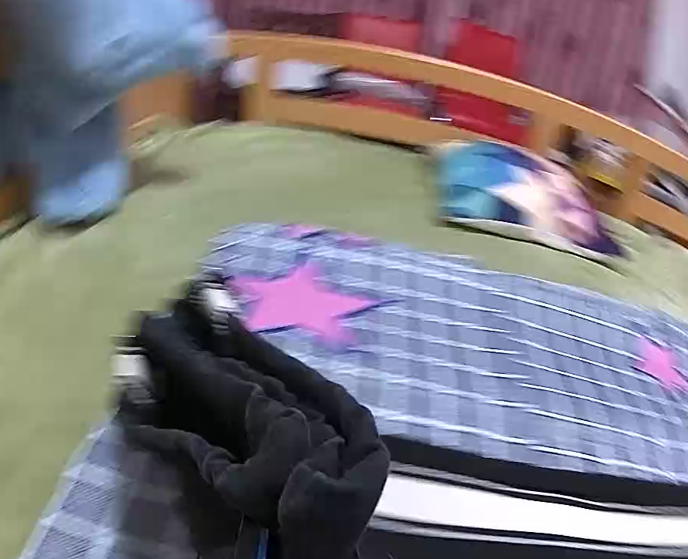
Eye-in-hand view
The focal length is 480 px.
How far off is pixel (302,334) from whoever took this picture?
=> 16.9 in.
Is pixel (62,35) farther from the camera than pixel (578,510)?
=> Yes.
For my depth test, please say which of pixel (532,482) and pixel (548,220) is the farther object.
=> Pixel (548,220).
Give me the difference in range between pixel (662,189) and pixel (551,339), the first being farther.
=> 54.8 in.
how far is pixel (302,334) from pixel (551,339) in real life
=> 11.3 in.
How much distance lies between pixel (532,482) and pixel (578,510), point to point?
=> 1.6 in.
What's the distance between pixel (662,189) and pixel (62,35)?
=> 92.9 in.
